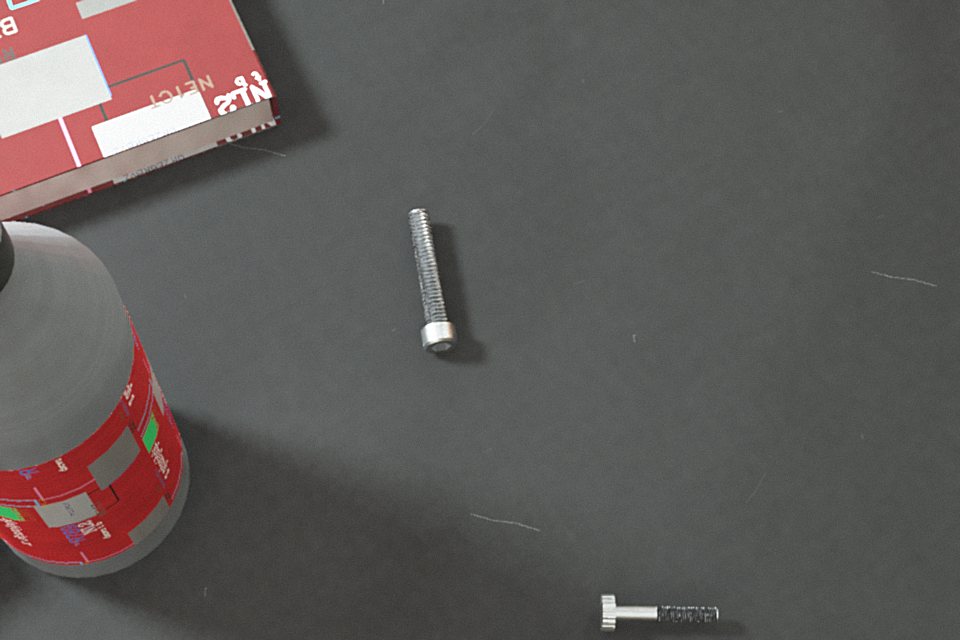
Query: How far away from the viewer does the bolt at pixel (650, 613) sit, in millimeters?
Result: 524 mm
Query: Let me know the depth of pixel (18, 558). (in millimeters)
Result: 537 mm
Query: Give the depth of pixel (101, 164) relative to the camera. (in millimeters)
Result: 587 mm
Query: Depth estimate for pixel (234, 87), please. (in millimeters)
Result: 594 mm
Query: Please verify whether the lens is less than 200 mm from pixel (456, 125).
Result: No
